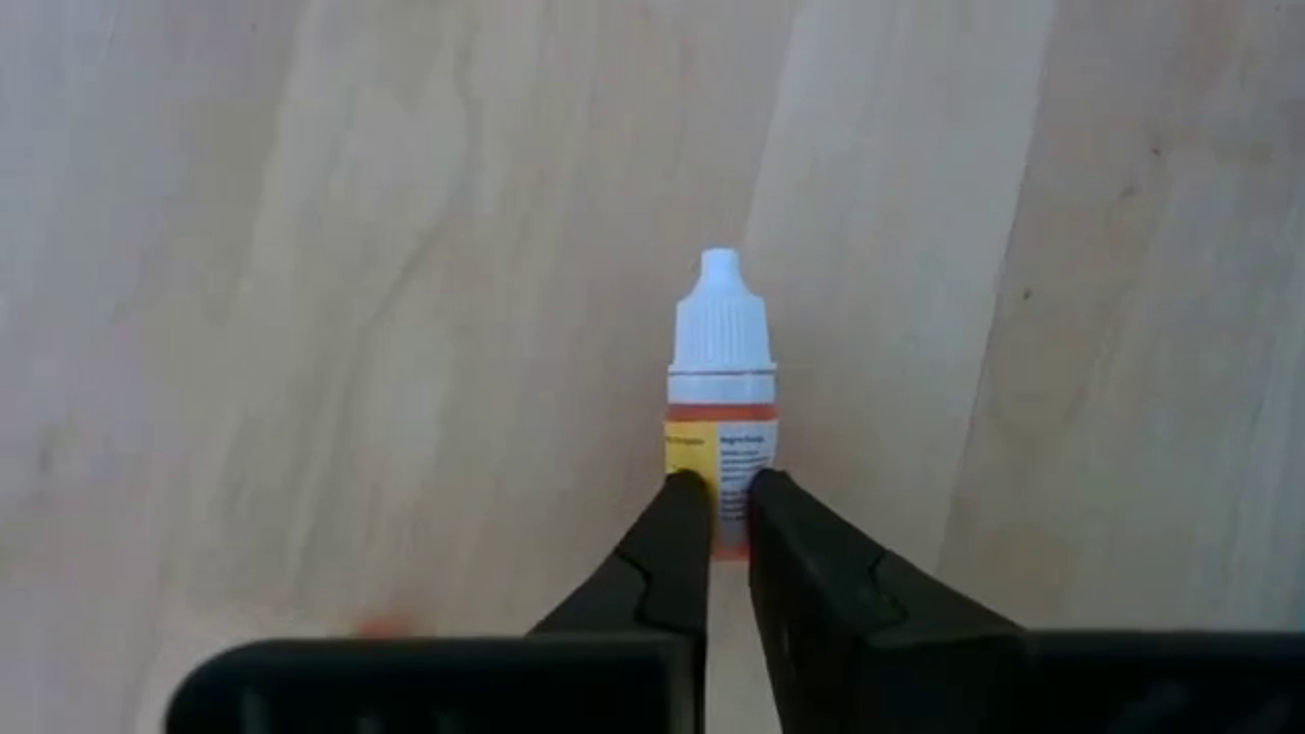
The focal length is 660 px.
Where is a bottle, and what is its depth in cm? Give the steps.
Location: (722, 418)
Opposite edges: (720, 249), (720, 557)
Size in the image = 557 - 249 = 308 px
Physical size ~ 5.0 cm
Distance from the camera = focal length * physical size / size in the image = 660 * 5.0 / 308 = 10.7 cm
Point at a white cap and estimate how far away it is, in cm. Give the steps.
Location: (722, 339)
Opposite edges: (717, 249), (722, 371)
Size in the image = sqrt((722 - 717)**2 + (371 - 249)**2) = 122 px
Physical size ~ 2.1 cm
Distance from the camera = focal length * physical size / size in the image = 660 * 2.1 / 122 = 11.4 cm
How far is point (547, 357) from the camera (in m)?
0.12
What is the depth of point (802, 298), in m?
0.12
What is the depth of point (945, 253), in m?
0.12
